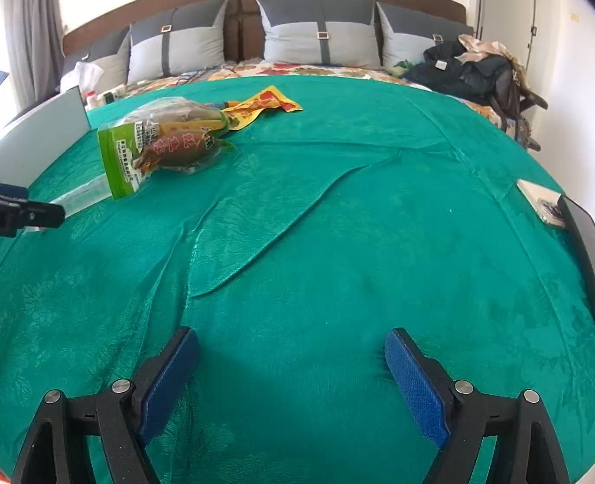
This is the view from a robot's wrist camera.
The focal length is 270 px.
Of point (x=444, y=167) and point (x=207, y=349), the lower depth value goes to point (x=207, y=349).
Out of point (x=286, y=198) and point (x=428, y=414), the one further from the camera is point (x=286, y=198).
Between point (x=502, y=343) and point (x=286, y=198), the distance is 17.0 centimetres.
